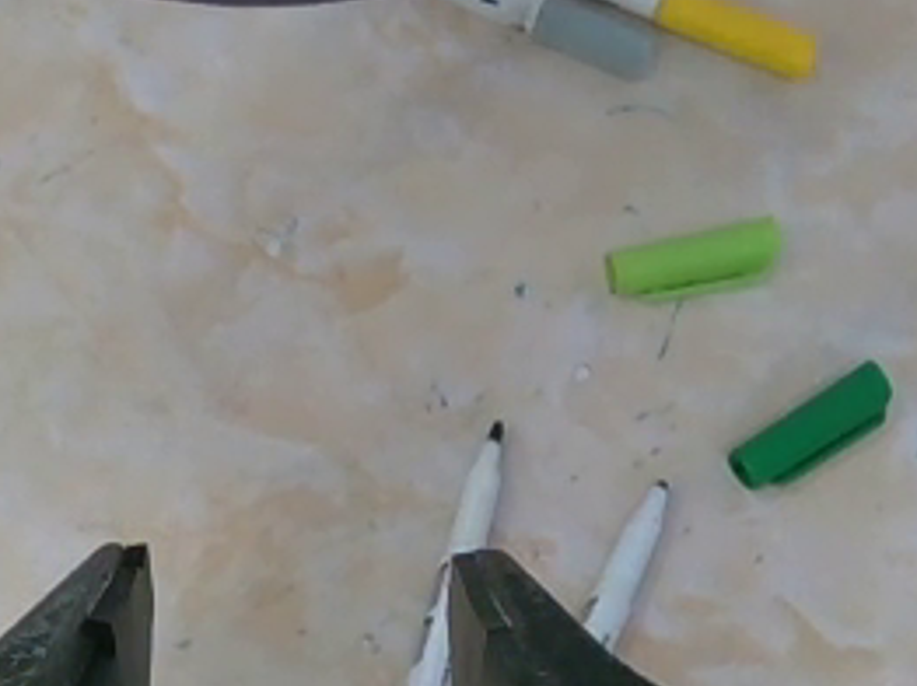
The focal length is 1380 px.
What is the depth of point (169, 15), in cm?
36.2
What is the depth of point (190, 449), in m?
0.332
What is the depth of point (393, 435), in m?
0.333
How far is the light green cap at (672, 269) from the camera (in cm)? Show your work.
Physical span ≈ 4.3 cm
Edges: (611, 283), (782, 245)
Span in the image = √((782 − 611)² + (283 − 245)²) = 175 px
Distance from the camera = focal length × physical span ÷ span in the image = 1380 × 4.3 ÷ 175 = 33.9 cm
